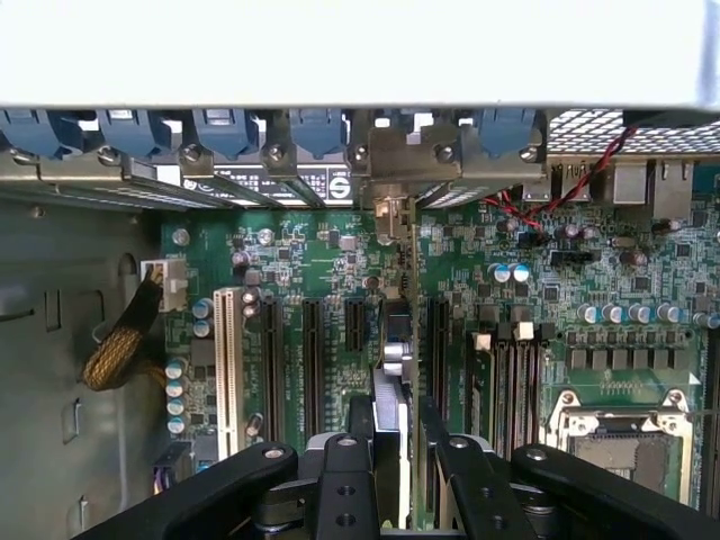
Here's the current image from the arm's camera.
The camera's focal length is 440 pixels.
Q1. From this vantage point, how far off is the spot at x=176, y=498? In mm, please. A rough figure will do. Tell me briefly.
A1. Estimated at 82 mm.

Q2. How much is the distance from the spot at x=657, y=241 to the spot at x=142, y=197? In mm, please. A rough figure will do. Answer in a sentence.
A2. I'd say 233 mm.

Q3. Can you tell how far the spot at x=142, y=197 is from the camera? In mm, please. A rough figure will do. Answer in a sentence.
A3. The spot at x=142, y=197 sits about 148 mm away.

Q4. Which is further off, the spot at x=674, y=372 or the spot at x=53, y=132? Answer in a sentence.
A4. The spot at x=674, y=372 is deeper.

